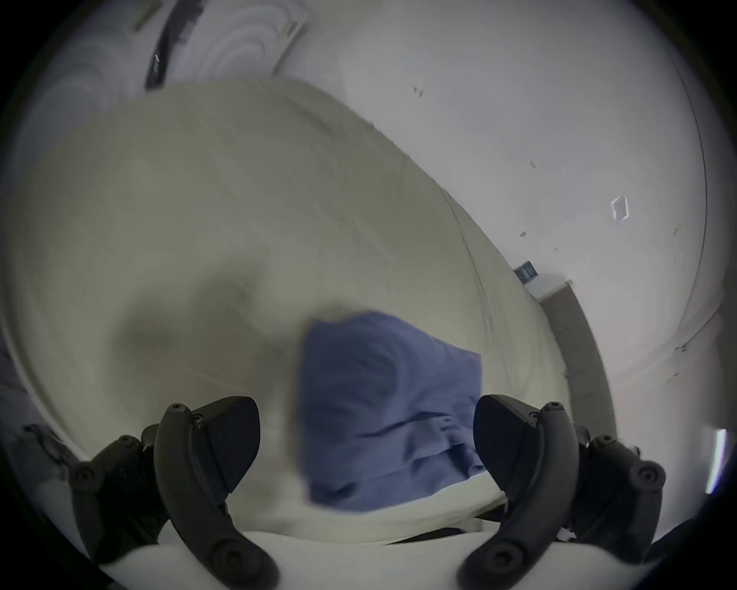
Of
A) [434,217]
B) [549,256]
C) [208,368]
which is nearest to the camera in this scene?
[208,368]

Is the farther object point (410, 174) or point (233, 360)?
point (410, 174)

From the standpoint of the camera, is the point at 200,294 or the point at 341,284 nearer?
the point at 200,294

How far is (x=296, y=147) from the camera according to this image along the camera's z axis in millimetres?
375

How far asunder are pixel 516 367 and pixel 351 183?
0.615m

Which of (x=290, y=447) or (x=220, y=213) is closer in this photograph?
(x=290, y=447)

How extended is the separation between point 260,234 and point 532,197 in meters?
1.324

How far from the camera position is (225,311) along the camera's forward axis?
0.524ft

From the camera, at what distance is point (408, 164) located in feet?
2.933

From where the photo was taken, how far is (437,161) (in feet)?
3.044

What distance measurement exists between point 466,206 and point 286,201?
108.3cm

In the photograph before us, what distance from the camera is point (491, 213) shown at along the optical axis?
1.052 metres

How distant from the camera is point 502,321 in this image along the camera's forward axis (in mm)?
554

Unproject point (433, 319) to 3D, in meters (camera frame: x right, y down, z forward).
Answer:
(0.107, 0.038, 0.347)

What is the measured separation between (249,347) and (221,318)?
34mm

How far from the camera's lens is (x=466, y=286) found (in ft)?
1.643

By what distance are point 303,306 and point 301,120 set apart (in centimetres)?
59.1

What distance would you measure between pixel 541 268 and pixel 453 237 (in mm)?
1073

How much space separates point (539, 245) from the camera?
1090mm

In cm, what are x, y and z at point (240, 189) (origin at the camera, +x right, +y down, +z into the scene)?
(-17.1, -14.1, 23.5)

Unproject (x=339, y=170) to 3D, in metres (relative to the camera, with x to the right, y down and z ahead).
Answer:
(-0.064, -0.273, 0.423)

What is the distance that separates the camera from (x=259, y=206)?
0.796 ft

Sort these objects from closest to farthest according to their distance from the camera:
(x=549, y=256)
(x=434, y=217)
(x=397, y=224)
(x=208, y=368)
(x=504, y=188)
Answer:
(x=208, y=368) < (x=397, y=224) < (x=434, y=217) < (x=504, y=188) < (x=549, y=256)
